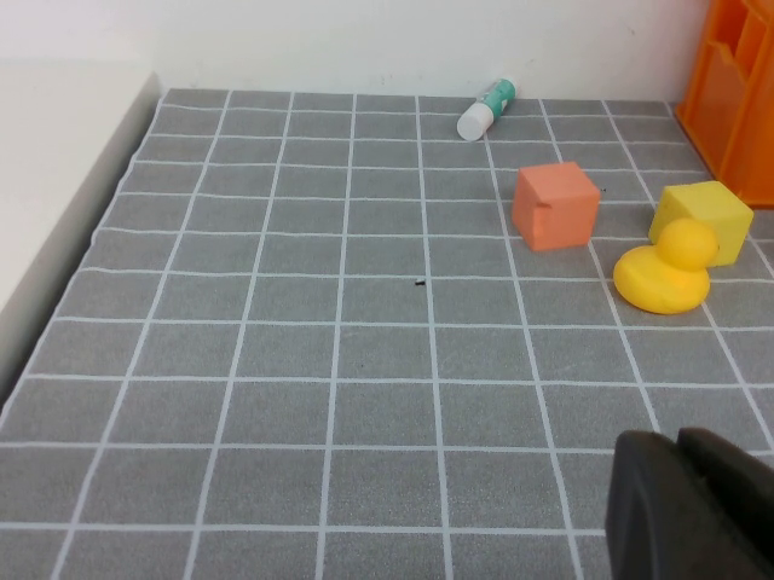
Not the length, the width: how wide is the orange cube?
0.051 m

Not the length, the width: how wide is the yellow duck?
0.038 m

